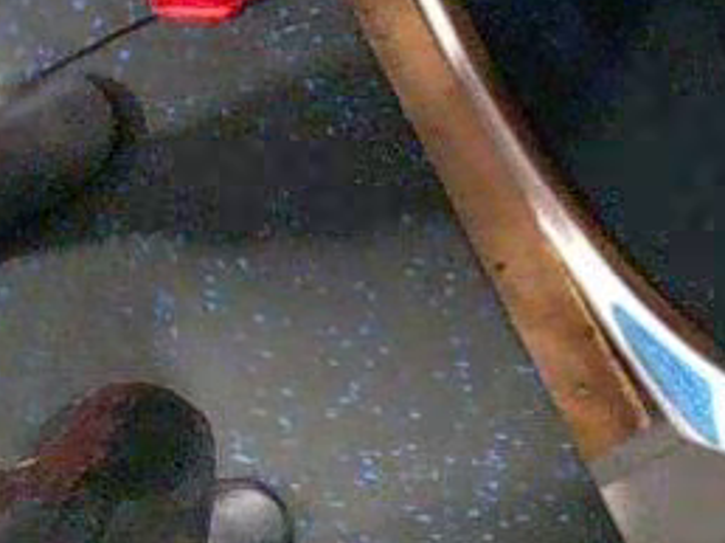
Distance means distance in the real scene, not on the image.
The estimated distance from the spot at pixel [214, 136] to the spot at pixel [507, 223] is 7.9 in.
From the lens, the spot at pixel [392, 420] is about 26.5 in away.
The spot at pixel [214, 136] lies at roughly 27.0 in from the camera.
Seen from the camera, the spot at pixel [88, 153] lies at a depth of 26.2 in.
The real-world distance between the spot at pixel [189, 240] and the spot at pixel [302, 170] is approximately 3.1 in.
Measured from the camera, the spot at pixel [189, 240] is 26.7 in away.
